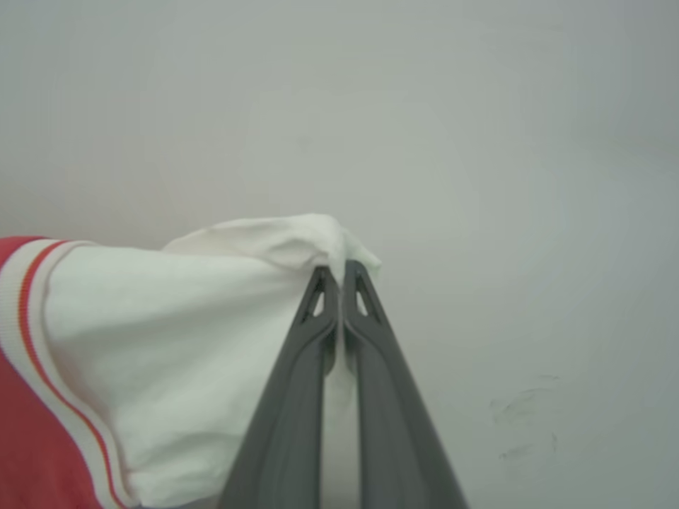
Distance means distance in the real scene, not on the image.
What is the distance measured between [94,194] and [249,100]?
189mm

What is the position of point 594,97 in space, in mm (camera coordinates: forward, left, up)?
(282, -214, 131)

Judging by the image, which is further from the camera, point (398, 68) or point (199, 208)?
point (199, 208)

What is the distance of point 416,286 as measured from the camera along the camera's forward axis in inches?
13.52

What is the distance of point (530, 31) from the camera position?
0.880 ft

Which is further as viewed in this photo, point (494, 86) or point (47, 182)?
point (47, 182)

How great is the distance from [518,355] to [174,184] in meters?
0.391

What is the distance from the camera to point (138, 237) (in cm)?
35.8

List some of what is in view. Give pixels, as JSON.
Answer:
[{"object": "garment", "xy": [167, 339]}]

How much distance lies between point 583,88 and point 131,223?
43.8 cm

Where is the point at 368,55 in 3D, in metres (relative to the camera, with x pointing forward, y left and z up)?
(0.279, -0.023, 0.164)

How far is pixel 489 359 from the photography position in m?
0.360

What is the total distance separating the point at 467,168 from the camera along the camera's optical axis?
30.8 centimetres

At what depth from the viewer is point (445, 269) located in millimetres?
336

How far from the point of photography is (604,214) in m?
0.311

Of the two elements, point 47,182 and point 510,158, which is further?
point 47,182

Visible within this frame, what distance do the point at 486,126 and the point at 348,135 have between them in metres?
0.119

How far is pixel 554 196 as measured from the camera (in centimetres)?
31.1
